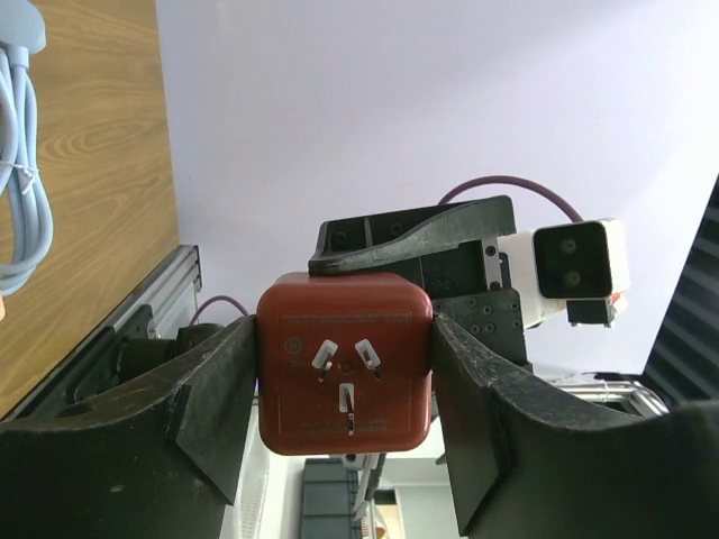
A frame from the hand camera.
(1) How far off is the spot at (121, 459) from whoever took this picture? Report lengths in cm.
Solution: The spot at (121, 459) sits about 6.6 cm away.
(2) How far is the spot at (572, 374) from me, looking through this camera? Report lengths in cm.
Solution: It's about 93.9 cm away.
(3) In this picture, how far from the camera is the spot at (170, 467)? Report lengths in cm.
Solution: 8.1 cm.
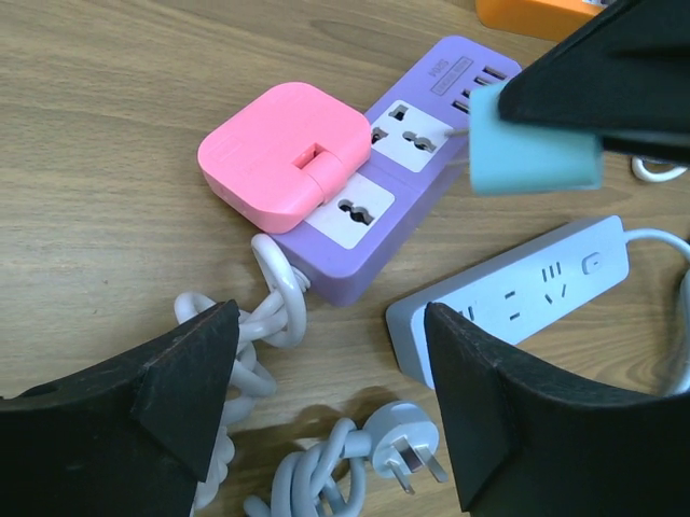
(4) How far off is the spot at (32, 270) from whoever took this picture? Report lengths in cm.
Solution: The spot at (32, 270) sits about 16.6 cm away.
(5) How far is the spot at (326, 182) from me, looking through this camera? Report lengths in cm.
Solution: It's about 16.6 cm away.
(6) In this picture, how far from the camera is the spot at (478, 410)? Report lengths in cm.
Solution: 9.3 cm.
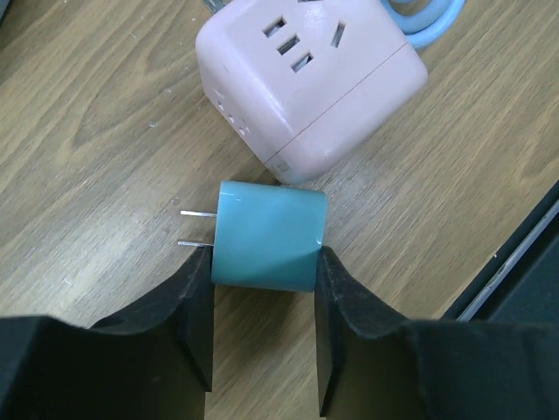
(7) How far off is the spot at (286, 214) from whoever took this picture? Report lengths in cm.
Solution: The spot at (286, 214) sits about 13.2 cm away.
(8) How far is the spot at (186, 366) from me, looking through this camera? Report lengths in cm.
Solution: It's about 9.2 cm away.
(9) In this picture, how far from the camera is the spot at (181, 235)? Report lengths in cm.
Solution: 15.2 cm.
